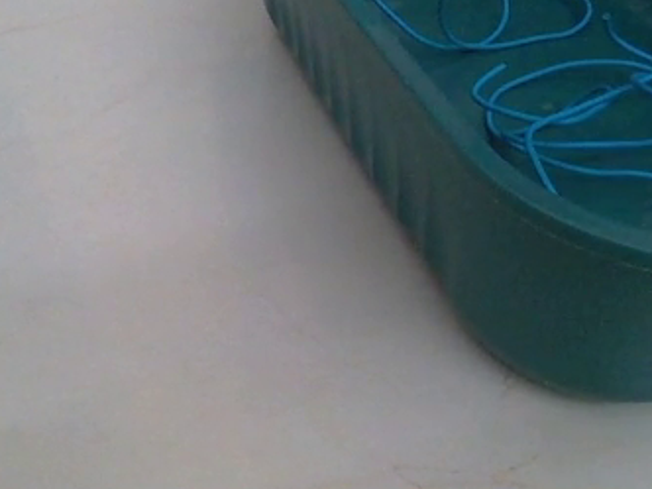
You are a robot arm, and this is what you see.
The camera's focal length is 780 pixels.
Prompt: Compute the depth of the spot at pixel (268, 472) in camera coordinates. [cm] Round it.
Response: Around 17 centimetres.

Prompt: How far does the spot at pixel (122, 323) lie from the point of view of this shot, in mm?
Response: Around 196 millimetres.

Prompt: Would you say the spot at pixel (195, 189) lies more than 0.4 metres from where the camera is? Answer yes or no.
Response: No.

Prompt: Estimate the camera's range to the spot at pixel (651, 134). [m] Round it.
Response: Around 0.25 metres.

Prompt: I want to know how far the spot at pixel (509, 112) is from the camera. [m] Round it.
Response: Around 0.25 metres.

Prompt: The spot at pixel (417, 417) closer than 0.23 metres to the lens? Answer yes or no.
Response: Yes.

